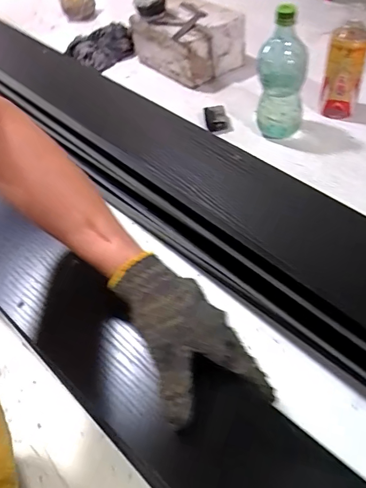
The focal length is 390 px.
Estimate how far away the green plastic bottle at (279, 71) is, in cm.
64.6
